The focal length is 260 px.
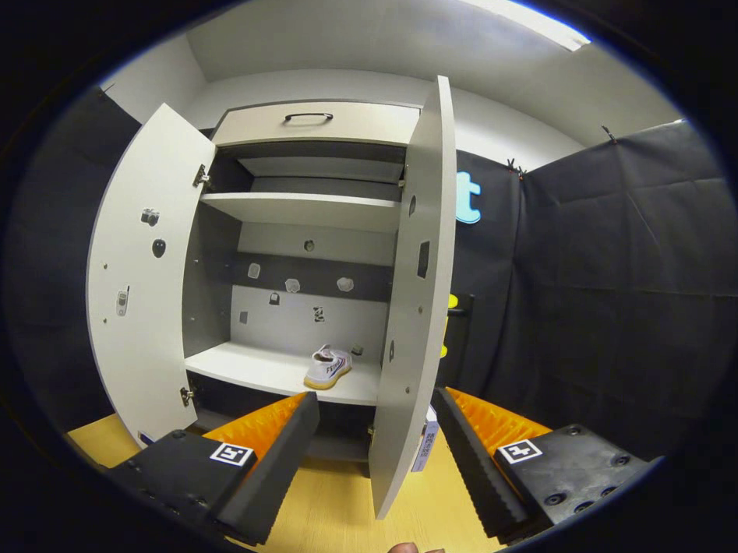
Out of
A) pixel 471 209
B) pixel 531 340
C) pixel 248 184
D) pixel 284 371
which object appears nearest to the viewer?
pixel 284 371

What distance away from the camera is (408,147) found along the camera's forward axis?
45.2 centimetres

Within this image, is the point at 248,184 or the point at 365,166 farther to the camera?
the point at 248,184

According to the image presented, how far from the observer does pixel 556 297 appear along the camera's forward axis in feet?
2.532

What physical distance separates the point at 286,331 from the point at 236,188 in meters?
0.521

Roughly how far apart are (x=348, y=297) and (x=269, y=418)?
2.126 feet

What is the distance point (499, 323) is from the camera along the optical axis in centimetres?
107.2

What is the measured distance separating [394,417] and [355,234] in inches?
23.94

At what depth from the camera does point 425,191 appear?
281 mm

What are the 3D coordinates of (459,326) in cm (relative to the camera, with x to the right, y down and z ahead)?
(40.8, 25.7, 105.7)

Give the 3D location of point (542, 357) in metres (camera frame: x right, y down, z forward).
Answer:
(0.688, 0.365, 0.775)

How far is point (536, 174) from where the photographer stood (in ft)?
3.069

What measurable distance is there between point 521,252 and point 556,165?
521mm

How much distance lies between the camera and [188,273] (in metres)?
0.480

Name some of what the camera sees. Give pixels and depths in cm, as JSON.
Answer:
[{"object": "handle", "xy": [308, 117], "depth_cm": 46.7}]

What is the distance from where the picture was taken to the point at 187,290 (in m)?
0.483

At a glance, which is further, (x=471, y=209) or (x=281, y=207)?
(x=471, y=209)

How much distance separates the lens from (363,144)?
487 mm
